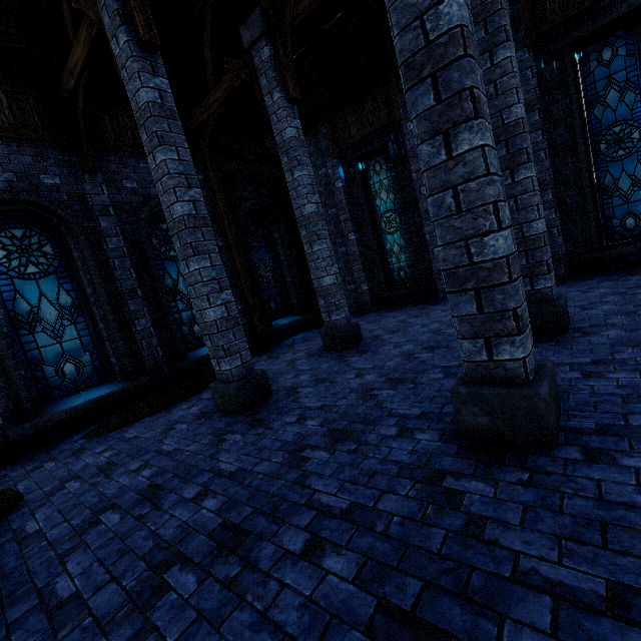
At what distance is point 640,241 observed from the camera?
7.65 m

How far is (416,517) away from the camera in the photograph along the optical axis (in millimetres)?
2199

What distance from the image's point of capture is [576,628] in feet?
4.56

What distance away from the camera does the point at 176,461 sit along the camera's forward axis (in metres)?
4.04

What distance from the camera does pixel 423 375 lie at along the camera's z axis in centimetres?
468

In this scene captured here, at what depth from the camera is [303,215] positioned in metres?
7.16

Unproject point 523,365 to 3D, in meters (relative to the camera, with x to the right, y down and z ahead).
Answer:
(1.60, 0.35, 2.53)

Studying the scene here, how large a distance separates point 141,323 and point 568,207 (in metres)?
11.0

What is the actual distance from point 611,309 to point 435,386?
11.9 feet

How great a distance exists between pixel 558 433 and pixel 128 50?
6862mm

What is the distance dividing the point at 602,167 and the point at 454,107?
27.5 ft

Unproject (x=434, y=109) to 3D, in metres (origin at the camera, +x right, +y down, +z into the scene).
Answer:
(0.86, -1.59, 2.42)

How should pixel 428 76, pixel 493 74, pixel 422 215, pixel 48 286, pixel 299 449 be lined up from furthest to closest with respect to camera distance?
pixel 422 215 > pixel 48 286 > pixel 493 74 > pixel 299 449 > pixel 428 76

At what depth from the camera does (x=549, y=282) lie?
15.8ft

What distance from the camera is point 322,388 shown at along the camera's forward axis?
528 cm

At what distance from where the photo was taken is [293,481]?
9.75 feet

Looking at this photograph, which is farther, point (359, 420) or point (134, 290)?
point (134, 290)

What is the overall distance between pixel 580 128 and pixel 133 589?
37.1ft

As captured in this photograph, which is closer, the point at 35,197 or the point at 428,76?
the point at 428,76

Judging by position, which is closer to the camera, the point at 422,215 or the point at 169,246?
the point at 169,246

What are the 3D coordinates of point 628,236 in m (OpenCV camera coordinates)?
(7.57, -2.06, 7.88)

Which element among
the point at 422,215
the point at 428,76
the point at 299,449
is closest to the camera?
the point at 428,76

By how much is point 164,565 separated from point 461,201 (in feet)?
11.6
